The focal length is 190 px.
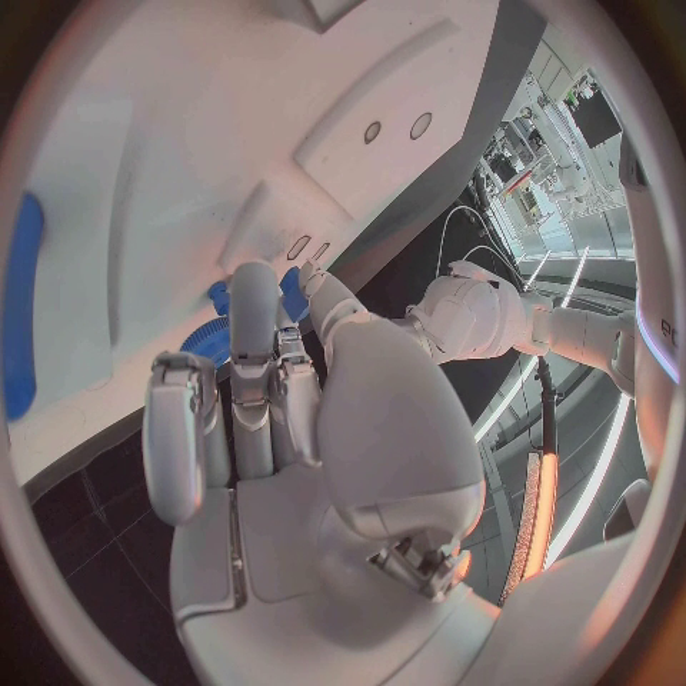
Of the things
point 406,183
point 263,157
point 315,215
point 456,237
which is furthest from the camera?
point 456,237

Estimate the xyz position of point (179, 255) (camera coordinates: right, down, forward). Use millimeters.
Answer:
(-79, -35, 73)

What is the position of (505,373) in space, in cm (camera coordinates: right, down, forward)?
(125.6, 18.9, 111.1)

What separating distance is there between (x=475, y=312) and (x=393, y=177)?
0.507 ft

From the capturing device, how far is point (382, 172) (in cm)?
13.0

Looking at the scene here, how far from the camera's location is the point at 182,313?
10.8 cm

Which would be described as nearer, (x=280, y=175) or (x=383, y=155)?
(x=280, y=175)

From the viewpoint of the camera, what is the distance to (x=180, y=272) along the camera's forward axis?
0.08 m

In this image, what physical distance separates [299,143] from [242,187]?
0.03 meters

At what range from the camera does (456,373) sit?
1.08 metres

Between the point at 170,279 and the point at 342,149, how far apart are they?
110 millimetres

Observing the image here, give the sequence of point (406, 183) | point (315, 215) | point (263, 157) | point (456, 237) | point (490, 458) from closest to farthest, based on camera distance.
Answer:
point (263, 157), point (315, 215), point (406, 183), point (456, 237), point (490, 458)

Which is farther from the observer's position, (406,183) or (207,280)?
(406,183)

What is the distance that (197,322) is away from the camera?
0.13 m

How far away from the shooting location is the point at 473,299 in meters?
0.20

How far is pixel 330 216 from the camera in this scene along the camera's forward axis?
145 mm

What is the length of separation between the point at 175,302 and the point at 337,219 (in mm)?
138

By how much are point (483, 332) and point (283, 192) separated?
0.25 metres

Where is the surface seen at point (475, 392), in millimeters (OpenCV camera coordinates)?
(942, 274, 1102)

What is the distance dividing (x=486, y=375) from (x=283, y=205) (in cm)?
148.5

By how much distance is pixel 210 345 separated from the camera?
0.14 m

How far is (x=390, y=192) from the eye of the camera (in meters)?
0.17
